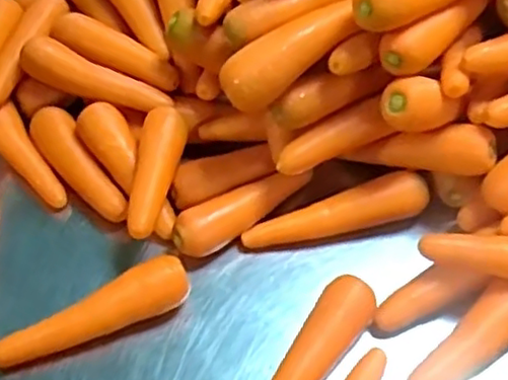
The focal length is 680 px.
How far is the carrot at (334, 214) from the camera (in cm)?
63.9
